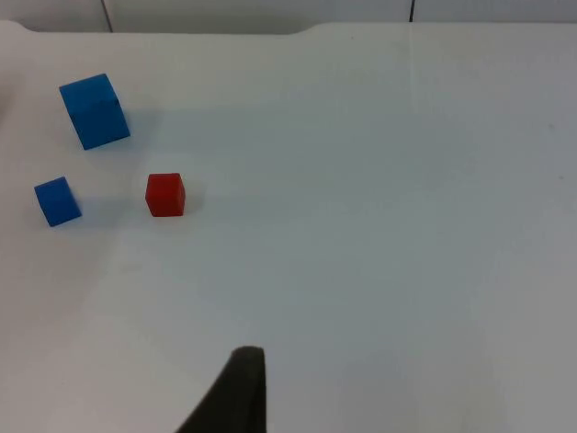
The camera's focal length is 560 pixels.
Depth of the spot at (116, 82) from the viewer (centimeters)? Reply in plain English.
The depth of the spot at (116, 82) is 67.1 centimeters.
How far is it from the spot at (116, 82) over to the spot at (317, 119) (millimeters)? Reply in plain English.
The estimated distance from the spot at (317, 119) to the spot at (116, 82) is 248 millimeters.
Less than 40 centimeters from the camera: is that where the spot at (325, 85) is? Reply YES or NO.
NO
